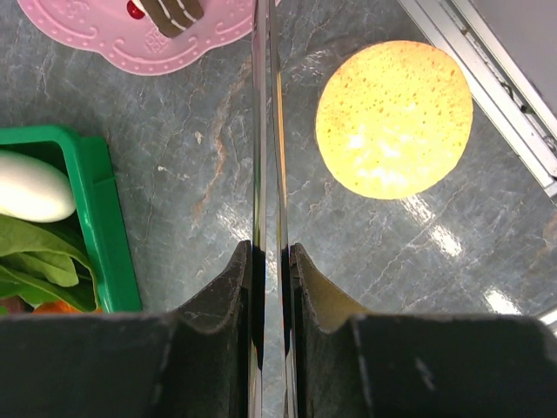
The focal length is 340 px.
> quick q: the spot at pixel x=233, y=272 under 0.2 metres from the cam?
yes
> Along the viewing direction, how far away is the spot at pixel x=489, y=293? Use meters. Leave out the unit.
0.304
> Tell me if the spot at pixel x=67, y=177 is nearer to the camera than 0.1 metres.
no
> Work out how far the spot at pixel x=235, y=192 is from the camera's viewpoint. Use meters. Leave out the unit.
0.310
